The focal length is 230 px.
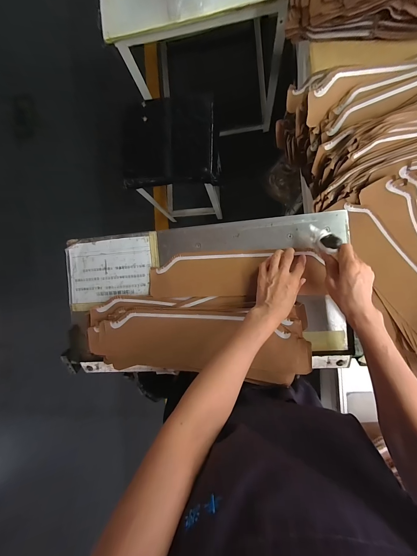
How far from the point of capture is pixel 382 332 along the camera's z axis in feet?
1.126

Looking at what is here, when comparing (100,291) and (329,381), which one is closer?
(100,291)

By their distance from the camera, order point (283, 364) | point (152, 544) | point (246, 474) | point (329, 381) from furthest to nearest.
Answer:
1. point (329, 381)
2. point (283, 364)
3. point (246, 474)
4. point (152, 544)

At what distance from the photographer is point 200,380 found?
1.082 feet

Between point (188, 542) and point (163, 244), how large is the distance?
0.449 meters

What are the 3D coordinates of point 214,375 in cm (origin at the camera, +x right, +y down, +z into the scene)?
(0.9, 14.5, 33.4)

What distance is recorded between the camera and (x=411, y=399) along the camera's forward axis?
1.021ft

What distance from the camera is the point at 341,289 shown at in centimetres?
37.0

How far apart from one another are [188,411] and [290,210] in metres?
0.922

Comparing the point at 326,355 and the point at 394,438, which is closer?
the point at 394,438

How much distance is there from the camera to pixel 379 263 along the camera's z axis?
1.816ft

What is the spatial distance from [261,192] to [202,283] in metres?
1.054

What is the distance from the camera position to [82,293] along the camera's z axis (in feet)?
1.761

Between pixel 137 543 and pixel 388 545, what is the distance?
0.662 feet

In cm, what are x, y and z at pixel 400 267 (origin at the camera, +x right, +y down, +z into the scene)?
(45.4, -2.4, 53.4)

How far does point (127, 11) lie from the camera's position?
76.4cm

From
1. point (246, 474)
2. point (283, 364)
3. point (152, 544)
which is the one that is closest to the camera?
point (152, 544)

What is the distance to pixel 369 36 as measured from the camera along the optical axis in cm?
57.2

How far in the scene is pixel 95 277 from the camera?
52.9 cm

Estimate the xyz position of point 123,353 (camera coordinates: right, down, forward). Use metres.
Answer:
(-0.192, 0.171, 0.510)

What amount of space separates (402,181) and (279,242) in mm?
298

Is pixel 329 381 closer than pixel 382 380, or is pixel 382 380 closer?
pixel 382 380

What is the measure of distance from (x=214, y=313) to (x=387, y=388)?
0.301 metres
